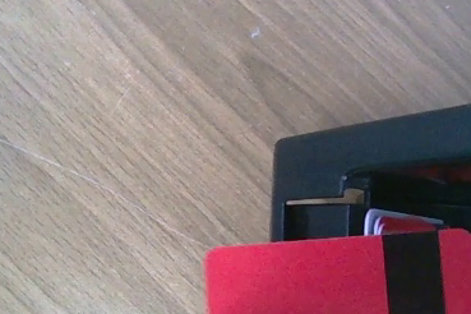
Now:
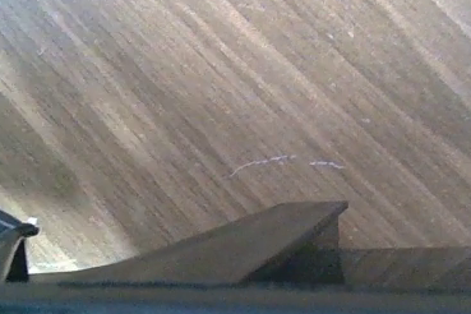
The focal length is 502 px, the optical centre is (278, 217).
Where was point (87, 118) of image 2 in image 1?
out of view
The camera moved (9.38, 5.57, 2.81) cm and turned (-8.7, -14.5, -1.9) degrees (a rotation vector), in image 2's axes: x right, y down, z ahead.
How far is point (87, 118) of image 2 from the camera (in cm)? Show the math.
Match in image 1: out of view, so can't triangulate
Depth by eye ≈ 11.7 cm
